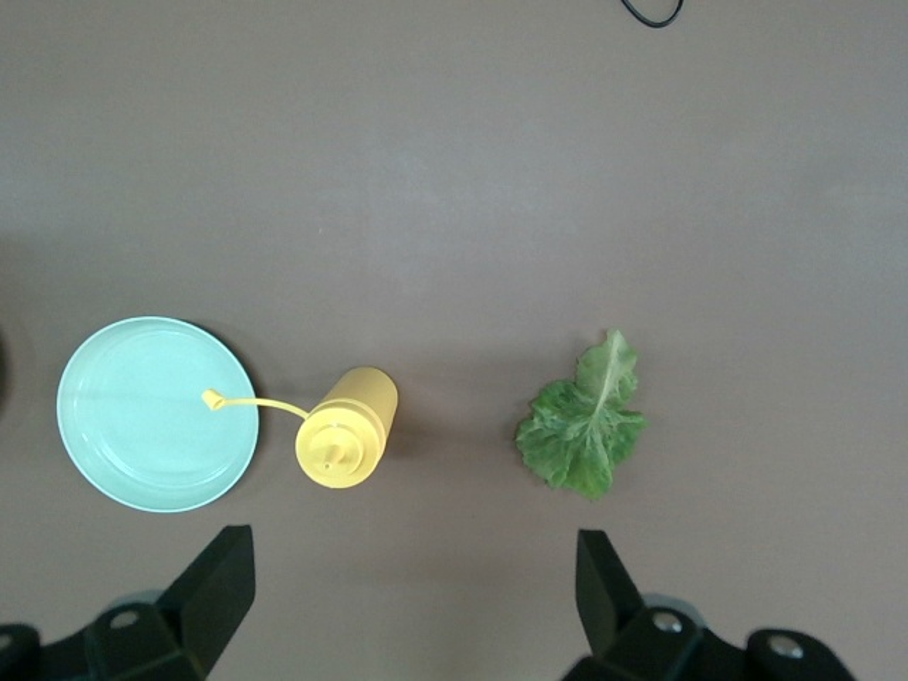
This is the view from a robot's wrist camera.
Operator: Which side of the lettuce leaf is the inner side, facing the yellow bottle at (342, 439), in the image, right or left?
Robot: Left.
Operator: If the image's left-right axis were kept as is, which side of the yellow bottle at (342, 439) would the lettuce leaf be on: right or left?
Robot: Right.
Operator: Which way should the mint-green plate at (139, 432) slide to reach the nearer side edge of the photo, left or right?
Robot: Left.
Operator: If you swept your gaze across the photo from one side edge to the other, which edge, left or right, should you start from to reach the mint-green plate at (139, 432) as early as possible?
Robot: Left.
